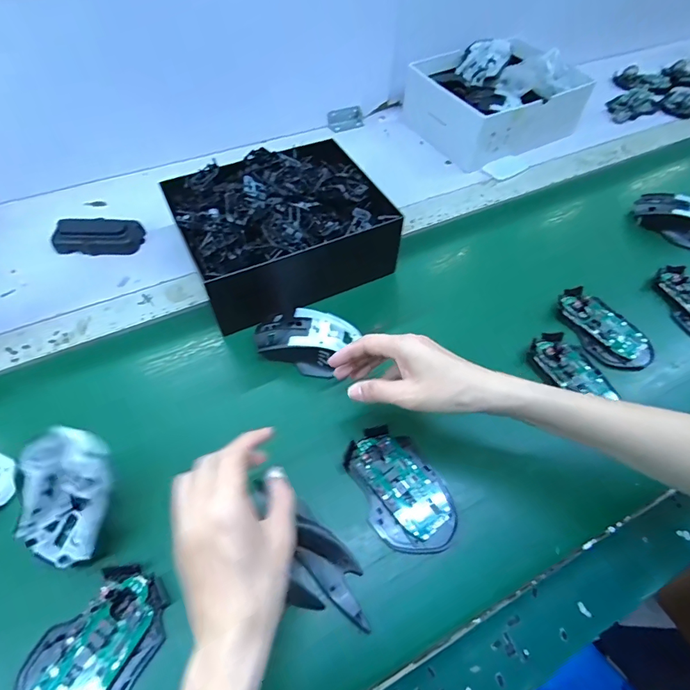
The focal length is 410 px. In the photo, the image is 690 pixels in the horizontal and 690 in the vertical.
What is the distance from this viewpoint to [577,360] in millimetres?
451

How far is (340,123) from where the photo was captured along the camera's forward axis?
71.7 centimetres

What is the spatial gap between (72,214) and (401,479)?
563mm

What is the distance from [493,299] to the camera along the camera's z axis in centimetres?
76.1

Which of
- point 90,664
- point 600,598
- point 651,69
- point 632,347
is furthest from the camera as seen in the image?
point 651,69

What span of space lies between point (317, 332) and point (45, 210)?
1.480 ft

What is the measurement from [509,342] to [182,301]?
1.870ft

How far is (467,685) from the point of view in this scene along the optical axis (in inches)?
11.92

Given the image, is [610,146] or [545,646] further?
[610,146]

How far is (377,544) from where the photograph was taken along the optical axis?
35.4cm

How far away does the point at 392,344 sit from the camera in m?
0.348

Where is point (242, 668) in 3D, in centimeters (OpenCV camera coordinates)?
(-5.7, 17.9, 23.0)

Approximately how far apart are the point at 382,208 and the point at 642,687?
95.6cm

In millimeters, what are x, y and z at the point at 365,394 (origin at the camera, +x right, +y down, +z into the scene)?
(17, 42, 348)

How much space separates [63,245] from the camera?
523 millimetres

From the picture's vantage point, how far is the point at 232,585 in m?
0.241

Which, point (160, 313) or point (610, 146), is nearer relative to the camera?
point (160, 313)

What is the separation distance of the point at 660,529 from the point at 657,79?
3.066ft

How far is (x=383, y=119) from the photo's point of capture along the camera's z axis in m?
0.744

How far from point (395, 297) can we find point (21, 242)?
24.77 inches

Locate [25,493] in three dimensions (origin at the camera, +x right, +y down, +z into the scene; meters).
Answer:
(-0.249, 0.116, 0.322)

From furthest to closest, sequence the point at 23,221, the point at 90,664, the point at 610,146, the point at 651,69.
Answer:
the point at 651,69, the point at 610,146, the point at 23,221, the point at 90,664

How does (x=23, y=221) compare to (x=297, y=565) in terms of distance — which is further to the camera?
(x=23, y=221)
